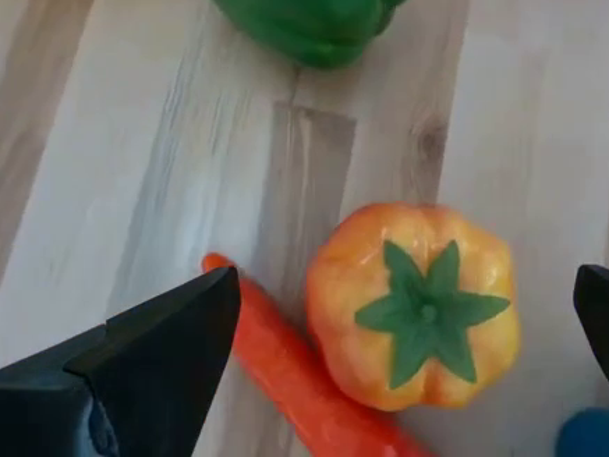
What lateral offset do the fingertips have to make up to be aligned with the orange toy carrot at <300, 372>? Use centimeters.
left by 3.5
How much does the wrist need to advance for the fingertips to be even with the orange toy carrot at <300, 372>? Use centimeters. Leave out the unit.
4.2
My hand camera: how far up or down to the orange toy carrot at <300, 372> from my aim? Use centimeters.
down by 5.9
